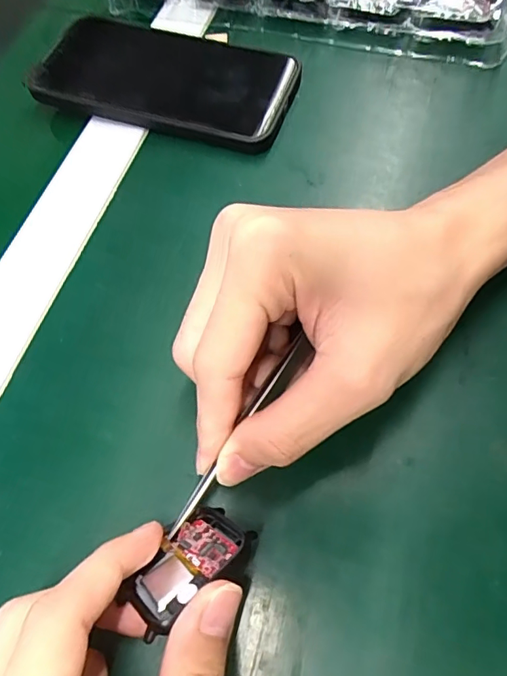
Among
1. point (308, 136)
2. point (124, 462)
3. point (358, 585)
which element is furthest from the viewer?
point (308, 136)

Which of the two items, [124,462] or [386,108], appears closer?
[124,462]

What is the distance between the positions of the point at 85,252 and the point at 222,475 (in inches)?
5.73

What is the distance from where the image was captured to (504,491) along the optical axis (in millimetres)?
198

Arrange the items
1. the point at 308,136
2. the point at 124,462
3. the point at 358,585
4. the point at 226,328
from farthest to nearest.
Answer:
the point at 308,136, the point at 124,462, the point at 358,585, the point at 226,328

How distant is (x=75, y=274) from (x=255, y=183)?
11.1 centimetres

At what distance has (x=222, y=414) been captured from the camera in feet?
0.587

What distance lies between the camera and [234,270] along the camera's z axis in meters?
0.162

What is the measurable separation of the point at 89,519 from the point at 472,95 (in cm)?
32.2

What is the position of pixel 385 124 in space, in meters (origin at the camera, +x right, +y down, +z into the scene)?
(0.078, -0.126, 0.289)

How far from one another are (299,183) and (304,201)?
11 mm

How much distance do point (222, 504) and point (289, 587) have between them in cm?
4.1

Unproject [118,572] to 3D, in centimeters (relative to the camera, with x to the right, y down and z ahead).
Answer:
(-4.5, 7.8, 16.2)

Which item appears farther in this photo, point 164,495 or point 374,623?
point 164,495

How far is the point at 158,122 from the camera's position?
0.961ft

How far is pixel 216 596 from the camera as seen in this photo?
0.157 meters

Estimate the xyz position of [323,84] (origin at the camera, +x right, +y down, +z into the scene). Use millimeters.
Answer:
(44, -161, 311)

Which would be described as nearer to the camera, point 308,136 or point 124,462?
point 124,462

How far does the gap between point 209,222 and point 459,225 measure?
13.2 cm

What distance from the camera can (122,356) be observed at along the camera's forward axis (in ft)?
0.764

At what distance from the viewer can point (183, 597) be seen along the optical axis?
16.4 cm

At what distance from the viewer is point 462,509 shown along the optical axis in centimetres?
19.6

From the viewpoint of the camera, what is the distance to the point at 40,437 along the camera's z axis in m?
0.218
